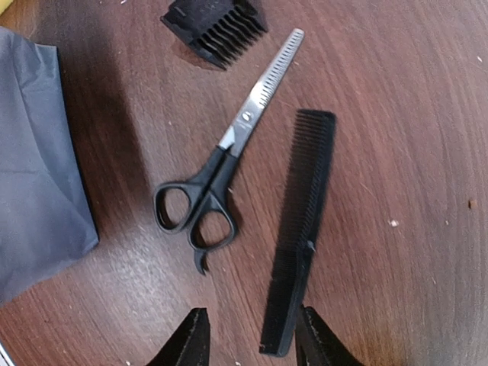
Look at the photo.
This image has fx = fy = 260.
**Estimate the offset from the camera to the scissors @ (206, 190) in m, expressed along x right, y down, z forward.**
(-0.024, 0.005, 0.147)

**How is the black comb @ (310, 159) positioned relative to the gripper's fingertips? Answer with x, y, z in m, where the camera axes are x right, y down, z forward.**
(0.036, -0.067, 0.059)

